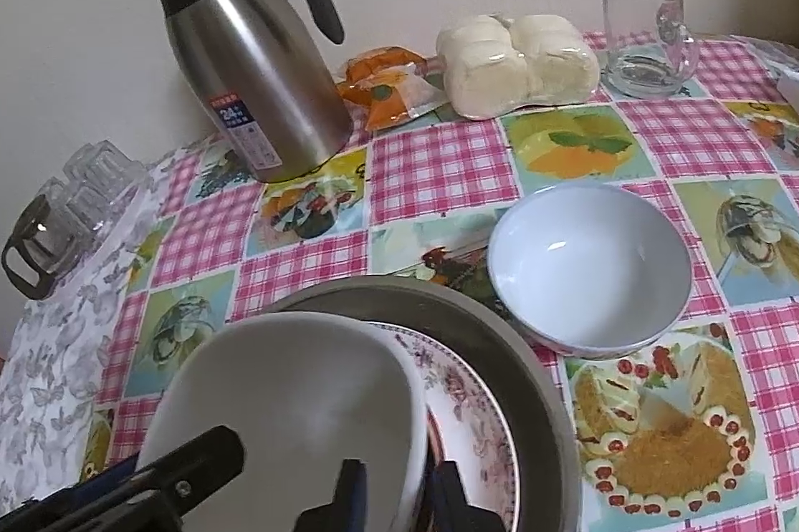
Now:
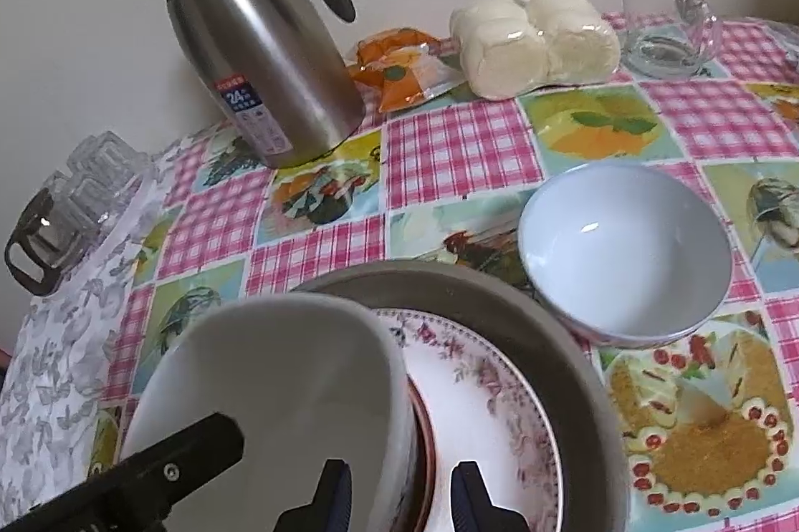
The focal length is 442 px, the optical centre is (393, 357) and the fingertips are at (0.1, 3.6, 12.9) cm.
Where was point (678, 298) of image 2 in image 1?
[640, 311]
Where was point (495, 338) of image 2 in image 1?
[461, 349]
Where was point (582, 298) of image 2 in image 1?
[548, 312]
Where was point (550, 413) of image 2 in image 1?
[509, 418]
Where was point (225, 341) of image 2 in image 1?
[232, 356]
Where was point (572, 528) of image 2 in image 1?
[527, 525]
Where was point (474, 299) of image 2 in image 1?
[444, 314]
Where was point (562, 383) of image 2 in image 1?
[521, 392]
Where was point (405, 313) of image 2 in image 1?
[380, 325]
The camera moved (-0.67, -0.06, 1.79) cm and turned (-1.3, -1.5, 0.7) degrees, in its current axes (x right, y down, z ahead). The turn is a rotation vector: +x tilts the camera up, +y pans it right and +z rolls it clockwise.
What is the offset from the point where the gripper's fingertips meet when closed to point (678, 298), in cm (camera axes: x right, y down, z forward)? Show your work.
In image 1: (640, 311)
Lens distortion: too large to triangulate
Depth ≈ 19.8 cm
Right of the camera ≈ 15.2 cm
Down from the camera ≈ -3.2 cm
Offset = (right, down, depth) - fingertips = (15.2, -3.2, 19.8) - (0.1, 3.6, 12.9) = (15.1, -6.8, 6.9) cm
If I closed now, would that point be between the fingertips? no
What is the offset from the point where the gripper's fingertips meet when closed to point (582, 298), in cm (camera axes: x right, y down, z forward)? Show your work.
In image 1: (548, 312)
Lens distortion: too large to triangulate
Depth ≈ 22.4 cm
Right of the camera ≈ 10.4 cm
Down from the camera ≈ -3.2 cm
Offset = (right, down, depth) - fingertips = (10.4, -3.2, 22.4) - (0.1, 3.6, 12.9) = (10.3, -6.8, 9.5) cm
If I closed now, would that point be between the fingertips? no
